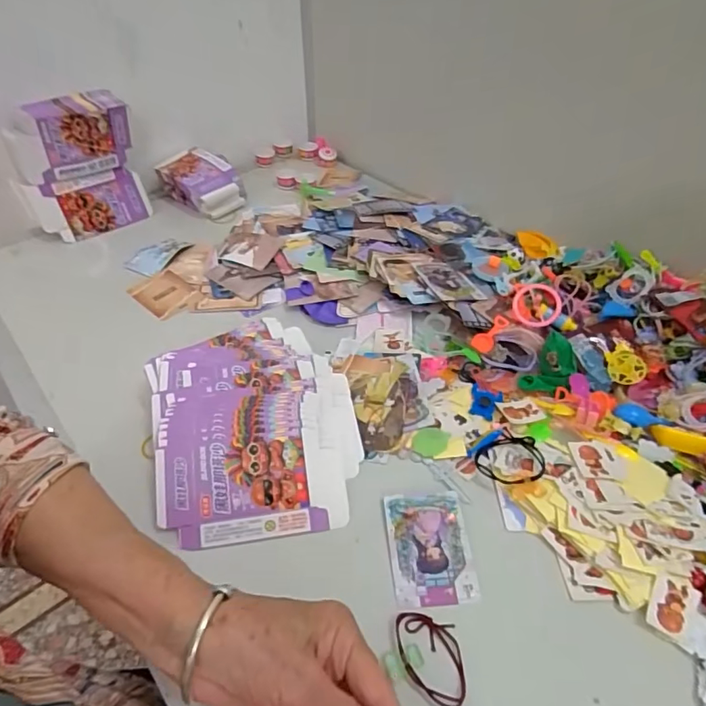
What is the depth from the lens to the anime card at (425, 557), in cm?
38.7
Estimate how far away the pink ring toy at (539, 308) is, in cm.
55.7
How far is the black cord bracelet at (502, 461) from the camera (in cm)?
43.1
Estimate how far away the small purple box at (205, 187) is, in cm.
78.5
